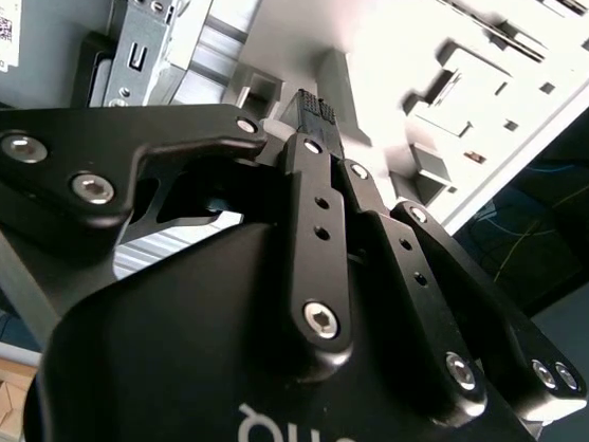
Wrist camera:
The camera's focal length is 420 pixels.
Quick one: depth of the spot at pixel <331, 4>? (in cm) 31 centimetres
Checking: how far is the spot at pixel <411, 321> from my camera right now? (in cm) 8 centimetres
Camera-to-spot at pixel <321, 355> range? (in cm) 7 centimetres
At what distance from the camera does the spot at pixel <463, 202> appear? (in cm) 44 centimetres
